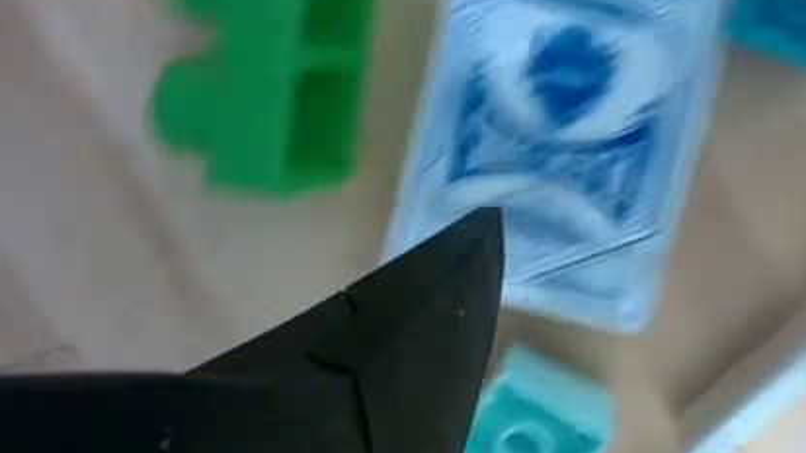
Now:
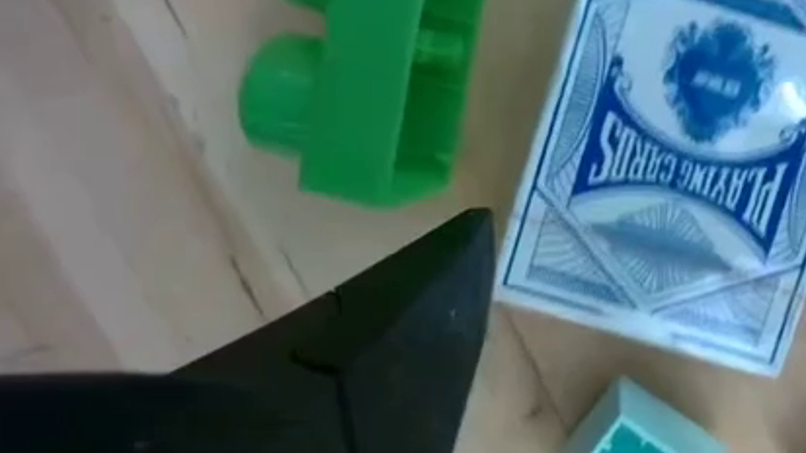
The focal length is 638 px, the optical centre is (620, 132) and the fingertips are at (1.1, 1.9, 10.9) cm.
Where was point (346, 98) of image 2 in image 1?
[237, 106]
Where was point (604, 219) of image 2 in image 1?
[476, 202]
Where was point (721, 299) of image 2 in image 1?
[586, 267]
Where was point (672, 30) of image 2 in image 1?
[526, 33]
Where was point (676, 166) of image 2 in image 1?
[538, 151]
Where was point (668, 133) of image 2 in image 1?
[528, 123]
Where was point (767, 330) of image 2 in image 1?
[631, 292]
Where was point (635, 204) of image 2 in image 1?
[503, 187]
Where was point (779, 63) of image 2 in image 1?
[623, 56]
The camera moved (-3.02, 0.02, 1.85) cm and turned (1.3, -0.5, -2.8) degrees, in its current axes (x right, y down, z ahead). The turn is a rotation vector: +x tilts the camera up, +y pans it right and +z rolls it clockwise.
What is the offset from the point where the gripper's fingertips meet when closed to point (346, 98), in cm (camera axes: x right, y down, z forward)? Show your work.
Same point in image 1: (237, 106)
Lens distortion: small
With the camera's turn undone = (237, 106) rotated by (-1.3, 0.5, 2.8) degrees = (246, 102)
Parallax in x = 246 - 346 = -100 px
Pixels from centre = 246 - 620 = -374 px
Depth = (focal length * move right - pixels from centre * move ahead) / parallax = (638 * (-3.02) - (-374) * 1.85) / (-100) = (-1926.76 - (-691.9)) / (-100) = -1234.86 / (-100) = 12.3 cm
Right of the camera = (x - centre x) * depth / focal length = (346 - 620) * 12.3 / 638 = -5.3 cm
Down from the camera = (y - centre y) * depth / focal length = (98 - 132) * 12.3 / 638 = -0.7 cm
From the fingertips = (right, down, depth) - fingertips = (-5.3, -0.7, 12.3) - (1.1, 1.9, 10.9) = (-6.4, -2.6, 1.4) cm
Between the fingers? no
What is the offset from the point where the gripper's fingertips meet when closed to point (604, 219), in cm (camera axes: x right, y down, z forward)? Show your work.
Same point in image 1: (476, 202)
Lens distortion: small
With the camera's turn undone = (476, 202) rotated by (-1.3, 0.5, 2.8) degrees = (478, 210)
Parallax in x = 478 - 604 = -126 px
Pixels from centre = 478 - 620 = -142 px
Depth = (focal length * move right - pixels from centre * move ahead) / parallax = (638 * (-3.02) - (-142) * 1.85) / (-126) = (-1926.76 - (-262.7)) / (-126) = -1664.06 / (-126) = 13.2 cm
Right of the camera = (x - centre x) * depth / focal length = (604 - 620) * 13.2 / 638 = -0.3 cm
Down from the camera = (y - centre y) * depth / focal length = (219 - 132) * 13.2 / 638 = 1.8 cm
From the fingertips = (right, down, depth) - fingertips = (-0.3, 1.8, 13.2) - (1.1, 1.9, 10.9) = (-1.4, -0.1, 2.3) cm
Between the fingers? no
